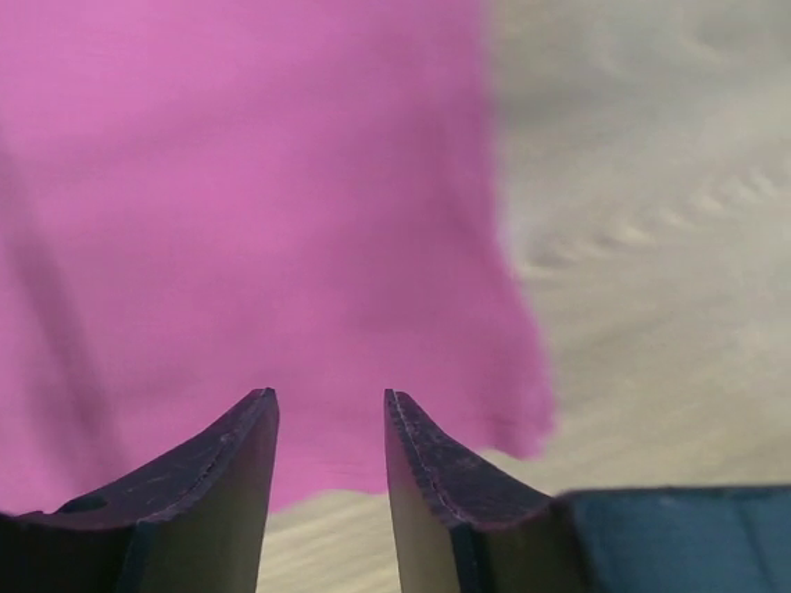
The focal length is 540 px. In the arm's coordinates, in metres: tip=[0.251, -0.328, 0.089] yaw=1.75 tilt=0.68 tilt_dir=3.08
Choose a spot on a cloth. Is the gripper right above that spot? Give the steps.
Cloth: at (178, 204)
Where the gripper would land: (301, 339)
Offset right in the image ≈ -0.044 m
Offset up in the image ≈ 0.054 m
Image right, in the arm's axes = (cos(yaw), sin(yaw)) = (cos(1.75), sin(1.75)) = (-0.178, 0.984)
Image up, in the arm's axes = (-sin(yaw), cos(yaw)) = (-0.984, -0.178)
Move = offset right × image right + offset up × image up = -0.044 × (-0.178, 0.984) + 0.054 × (-0.984, -0.178) = (-0.045, -0.053) m
New position = tip + move = (0.251, -0.328) + (-0.045, -0.053) = (0.206, -0.381) m
Length of the move = √((-0.045)² + (-0.053)²) = 0.070 m
Lined up (within 0.02 m)? 0.070 ≥ 0.02, so no
